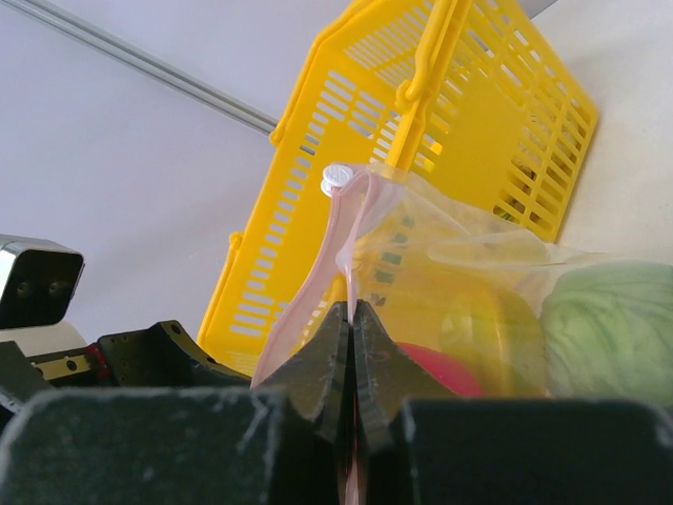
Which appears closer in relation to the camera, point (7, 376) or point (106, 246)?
point (7, 376)

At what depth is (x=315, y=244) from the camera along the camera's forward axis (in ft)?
2.062

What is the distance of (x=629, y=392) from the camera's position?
23.5 cm

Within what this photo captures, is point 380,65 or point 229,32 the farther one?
point 229,32

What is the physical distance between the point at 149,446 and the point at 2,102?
0.961 meters

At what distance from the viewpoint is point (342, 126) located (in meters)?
0.610

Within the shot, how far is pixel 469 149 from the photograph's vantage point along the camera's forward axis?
0.372 m

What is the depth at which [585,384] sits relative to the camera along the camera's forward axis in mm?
236

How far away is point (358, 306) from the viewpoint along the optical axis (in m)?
0.136

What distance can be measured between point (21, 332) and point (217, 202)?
723mm

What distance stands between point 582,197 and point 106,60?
2.725 feet

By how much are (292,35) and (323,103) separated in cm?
26.5

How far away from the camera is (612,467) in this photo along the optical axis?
0.029 m

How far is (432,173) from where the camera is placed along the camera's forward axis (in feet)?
1.165

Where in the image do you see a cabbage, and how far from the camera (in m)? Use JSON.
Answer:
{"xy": [635, 326], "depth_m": 0.239}

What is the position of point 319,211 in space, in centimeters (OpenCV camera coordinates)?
(-2.6, -5.6, 62.0)

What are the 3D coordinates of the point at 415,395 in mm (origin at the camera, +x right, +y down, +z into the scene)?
(13, 24, 76)

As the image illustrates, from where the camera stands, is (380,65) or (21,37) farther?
(21,37)
